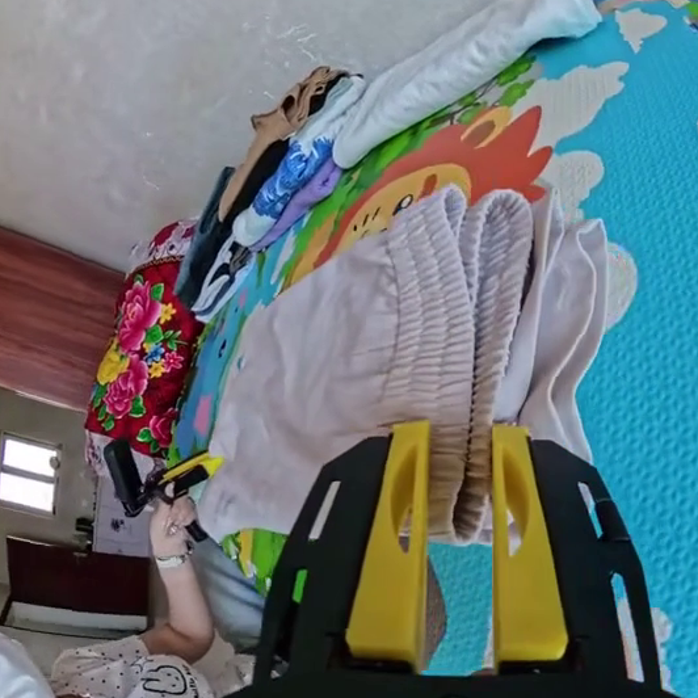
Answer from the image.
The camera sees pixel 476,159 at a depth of 43 centimetres.
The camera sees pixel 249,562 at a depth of 55 centimetres.
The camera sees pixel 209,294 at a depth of 138 centimetres.
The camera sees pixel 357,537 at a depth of 7 centimetres.
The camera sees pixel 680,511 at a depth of 12 centimetres.
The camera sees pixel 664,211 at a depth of 20 centimetres.
